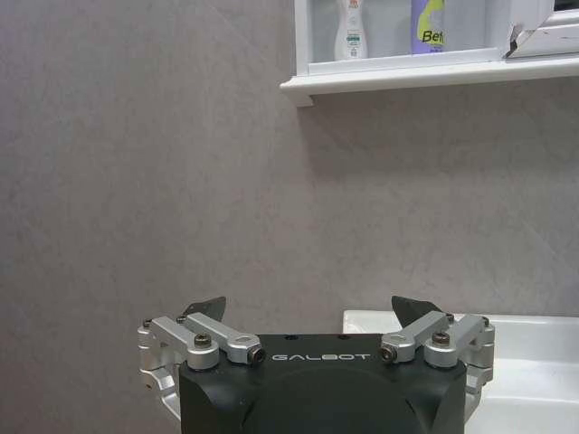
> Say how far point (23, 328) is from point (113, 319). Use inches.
Point (23, 328) and point (113, 319) are 9.2in apart.
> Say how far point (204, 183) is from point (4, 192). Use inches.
Point (204, 183) and point (4, 192) are 17.9in apart.
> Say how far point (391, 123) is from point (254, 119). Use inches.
Point (391, 123) and point (254, 119) are 9.3in apart.
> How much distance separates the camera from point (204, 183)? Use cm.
Seen from the camera, point (204, 183) lies at a depth of 66.5cm.
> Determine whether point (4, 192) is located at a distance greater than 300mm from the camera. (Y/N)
Y
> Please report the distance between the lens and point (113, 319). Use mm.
The camera sees point (113, 319) at a depth of 743mm.
